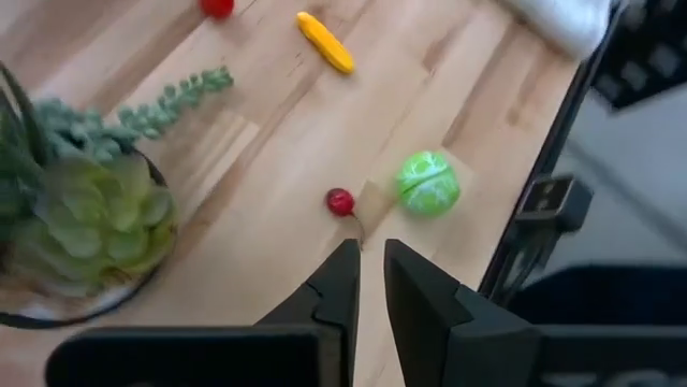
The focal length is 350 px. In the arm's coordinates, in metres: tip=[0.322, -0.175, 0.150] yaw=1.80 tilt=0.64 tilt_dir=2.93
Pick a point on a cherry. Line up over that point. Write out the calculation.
Cherry: at (339, 200)
Going straight down, the gripper lands at: (294, 267)
Gap right in the image: about 0.030 m
Gap up in the image: about 0.049 m
Image right, in the arm's axes = (cos(yaw), sin(yaw)) = (cos(1.80), sin(1.80)) = (-0.227, 0.974)
Image up, in the arm's axes = (-sin(yaw), cos(yaw)) = (-0.974, -0.227)
Move = gap right * image right + gap up * image up = 0.030 * (-0.227, 0.974) + 0.049 * (-0.974, -0.227) = (-0.055, 0.018) m
New position = tip + move = (0.322, -0.175) + (-0.055, 0.018) = (0.267, -0.157) m
Length of the move = sqrt((-0.055)^2 + 0.018^2) = 0.058 m
Lined up before the move (within 0.02 m)? 0.058 >= 0.02, so no
